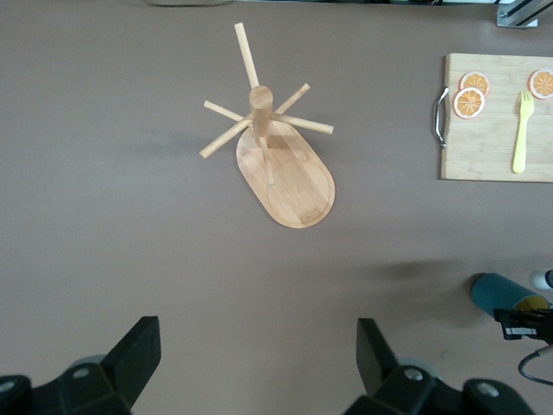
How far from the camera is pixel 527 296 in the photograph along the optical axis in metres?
0.547

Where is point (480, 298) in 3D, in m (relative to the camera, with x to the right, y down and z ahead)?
(0.383, 0.166, 0.631)

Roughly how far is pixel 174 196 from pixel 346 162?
0.332 meters

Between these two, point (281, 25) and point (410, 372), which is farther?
point (281, 25)

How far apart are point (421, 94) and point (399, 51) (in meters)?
0.092

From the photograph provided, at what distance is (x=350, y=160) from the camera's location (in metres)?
0.643

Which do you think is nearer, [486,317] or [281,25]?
[281,25]

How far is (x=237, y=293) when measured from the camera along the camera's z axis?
64.2cm

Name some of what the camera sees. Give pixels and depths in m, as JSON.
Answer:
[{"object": "rack", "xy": [285, 169], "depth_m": 0.626}]

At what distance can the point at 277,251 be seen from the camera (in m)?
0.643

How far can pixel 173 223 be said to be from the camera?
62.9cm

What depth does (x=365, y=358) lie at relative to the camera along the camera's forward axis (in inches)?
5.38

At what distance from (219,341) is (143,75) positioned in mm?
521

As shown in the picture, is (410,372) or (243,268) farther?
(243,268)

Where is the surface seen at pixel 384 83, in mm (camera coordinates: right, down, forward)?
(201, -245, 640)

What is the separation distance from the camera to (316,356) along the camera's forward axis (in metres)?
0.657

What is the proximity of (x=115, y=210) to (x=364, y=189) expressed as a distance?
472 mm

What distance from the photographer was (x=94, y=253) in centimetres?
62.3
